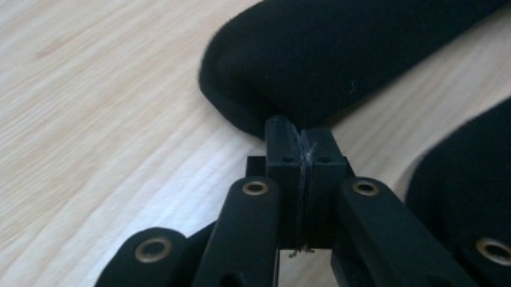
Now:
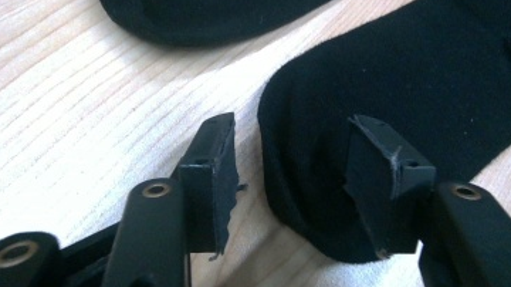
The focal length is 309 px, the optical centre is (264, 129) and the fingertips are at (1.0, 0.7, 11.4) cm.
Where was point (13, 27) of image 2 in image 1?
[161, 131]
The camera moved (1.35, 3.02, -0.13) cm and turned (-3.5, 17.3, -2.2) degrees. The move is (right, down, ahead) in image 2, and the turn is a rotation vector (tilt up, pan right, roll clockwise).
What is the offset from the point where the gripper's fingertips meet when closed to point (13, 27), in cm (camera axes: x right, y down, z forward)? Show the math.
In image 1: (161, 131)
Lens distortion: small
Corrected for the turn = (161, 131) rotated by (3.5, -17.3, 2.2) degrees = (42, 104)
Shift in y = 104 − 27 = 77 px
Pixels from centre = 104 − 129 = -25 px
Depth = (focal length × move down − pixels from centre × move ahead) / shift = (309 × 3.02 − (-25) × (-0.13)) / 77 = (933.18 − 3.25) / 77 = 929.93 / 77 = 12.1 cm
Right of the camera = (x − centre x) × depth / focal length = (13 − 264) × 12.1 / 309 = -9.8 cm
Down from the camera = (y − centre y) × depth / focal length = (27 − 129) × 12.1 / 309 = -4.0 cm
From the fingertips = (right, down, depth) − fingertips = (-9.8, -4.0, 12.1) − (1.0, 0.7, 11.4) = (-10.8, -4.7, 0.7) cm
Would the fingertips close on that exact spot? no
